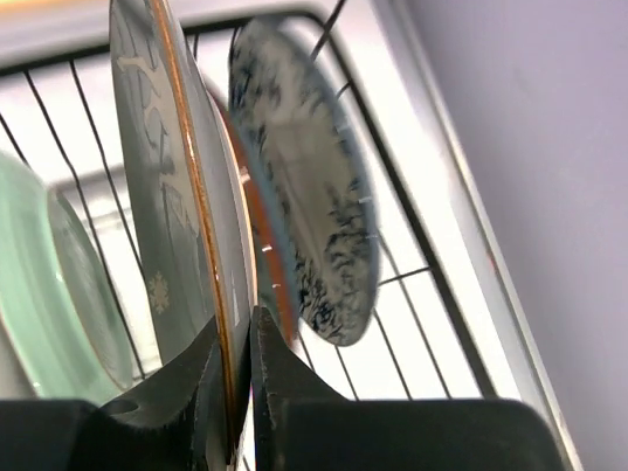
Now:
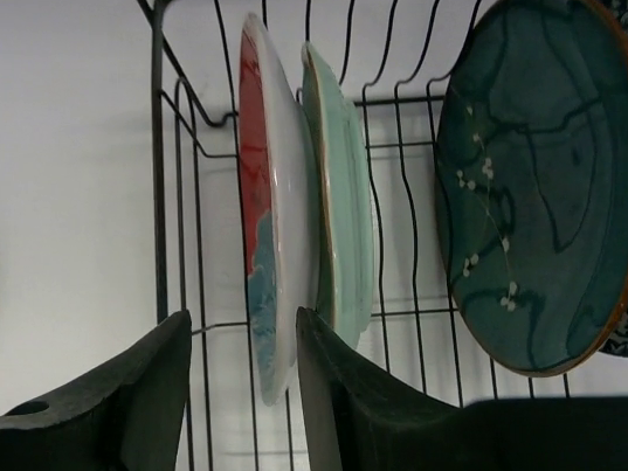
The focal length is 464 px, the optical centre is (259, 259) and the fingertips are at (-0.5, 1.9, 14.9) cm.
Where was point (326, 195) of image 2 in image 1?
out of view
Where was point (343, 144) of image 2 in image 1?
[12, 244]
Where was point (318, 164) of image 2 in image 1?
out of view
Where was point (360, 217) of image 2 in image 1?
[53, 302]
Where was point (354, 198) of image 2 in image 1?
[37, 287]
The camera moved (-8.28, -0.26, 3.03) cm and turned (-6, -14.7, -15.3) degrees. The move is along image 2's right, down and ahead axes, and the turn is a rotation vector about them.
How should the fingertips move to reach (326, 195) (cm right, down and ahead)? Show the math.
In image 1: out of view, so can't triangulate
Depth by eye ≈ 18.3 cm
Right of the camera = (x − centre x) × depth ÷ focal length = (326 − 259) × 18.3 ÷ 464 = 2.6 cm
Down from the camera = (y − centre y) × depth ÷ focal length = (195 − 259) × 18.3 ÷ 464 = -2.5 cm
From the fingertips = (right, down, depth) − fingertips = (2.6, -2.5, 18.3) − (-0.5, 1.9, 14.9) = (3.1, -4.4, 3.4) cm
Would closing now pinch that exact spot? no
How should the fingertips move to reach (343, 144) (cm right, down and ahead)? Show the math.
In image 1: (12, 244)
Lens distortion: small
With the camera's turn undone = (12, 244) rotated by (6, 14.7, 15.3) degrees = (163, 154)
Parallax in x = 163 − 343 = -180 px
Pixels from centre = 163 − 259 = -96 px
Depth = (focal length × move right − pixels from centre × move ahead) ÷ parallax = (464 × (-8.28) − (-96) × 3.03) ÷ (-180) = (-3841.92 − (-290.88)) ÷ (-180) = -3551.04 ÷ (-180) = 19.7 cm
Right of the camera = (x − centre x) × depth ÷ focal length = (343 − 259) × 19.7 ÷ 464 = 3.6 cm
Down from the camera = (y − centre y) × depth ÷ focal length = (144 − 259) × 19.7 ÷ 464 = -4.9 cm
From the fingertips = (right, down, depth) − fingertips = (3.6, -4.9, 19.7) − (-0.5, 1.9, 14.9) = (4.1, -6.8, 4.8) cm
Would closing now pinch that exact spot? no
